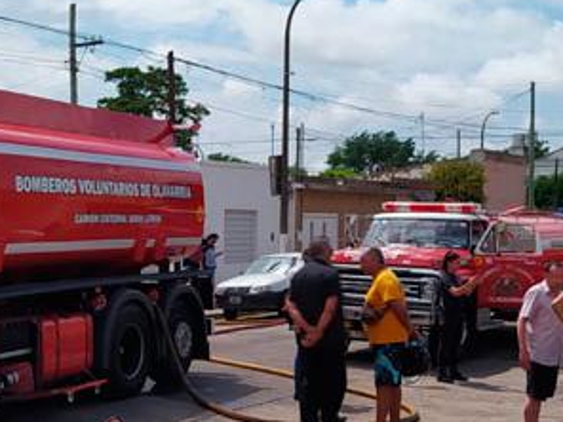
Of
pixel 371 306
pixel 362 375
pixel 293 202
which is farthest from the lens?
pixel 293 202

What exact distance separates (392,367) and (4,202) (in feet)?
12.1

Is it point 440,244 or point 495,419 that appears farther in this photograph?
point 440,244

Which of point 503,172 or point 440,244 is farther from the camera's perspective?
point 503,172

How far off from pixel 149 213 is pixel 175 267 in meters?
1.38

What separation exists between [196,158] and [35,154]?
415 cm

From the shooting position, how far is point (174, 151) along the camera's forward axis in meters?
13.6

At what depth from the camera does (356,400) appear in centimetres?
1243

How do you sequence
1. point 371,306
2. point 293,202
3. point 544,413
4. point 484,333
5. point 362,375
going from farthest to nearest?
1. point 293,202
2. point 484,333
3. point 362,375
4. point 544,413
5. point 371,306

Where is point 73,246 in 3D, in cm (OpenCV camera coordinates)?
(-205, 35, 1109)

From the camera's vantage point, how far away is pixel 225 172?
3402 centimetres

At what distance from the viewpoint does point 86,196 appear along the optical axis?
11226 millimetres

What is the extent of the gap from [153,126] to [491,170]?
6091 centimetres

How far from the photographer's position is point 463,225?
17.0m

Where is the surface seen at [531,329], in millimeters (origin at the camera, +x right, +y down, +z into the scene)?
(2173, 1035, 9797)

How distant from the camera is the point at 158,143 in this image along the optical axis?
13.6 metres

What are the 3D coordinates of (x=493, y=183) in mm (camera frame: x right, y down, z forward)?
(13547, -1731, 72615)

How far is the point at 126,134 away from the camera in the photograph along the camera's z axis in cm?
1286

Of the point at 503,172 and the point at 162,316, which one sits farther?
the point at 503,172

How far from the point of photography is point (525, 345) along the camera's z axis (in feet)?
32.1

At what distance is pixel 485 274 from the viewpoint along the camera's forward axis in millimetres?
16715

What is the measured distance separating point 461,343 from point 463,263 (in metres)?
1.37

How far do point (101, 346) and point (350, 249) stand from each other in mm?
6346
